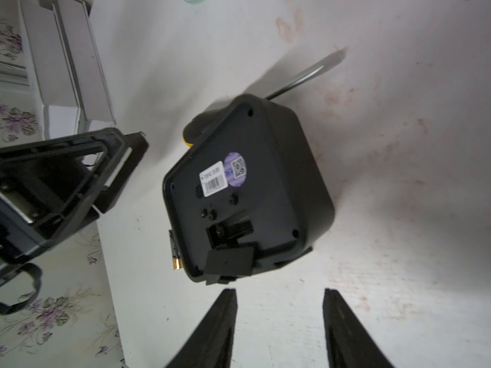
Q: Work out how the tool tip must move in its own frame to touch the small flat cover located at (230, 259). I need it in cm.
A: 3.5 cm left, then 2.7 cm down, then 4.9 cm forward
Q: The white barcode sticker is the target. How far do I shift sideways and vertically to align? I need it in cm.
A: 5.0 cm left, then 1.8 cm up
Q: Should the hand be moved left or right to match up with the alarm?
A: Left
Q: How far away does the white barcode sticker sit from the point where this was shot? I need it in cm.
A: About 16.1 cm
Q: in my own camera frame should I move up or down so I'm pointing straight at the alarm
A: Up
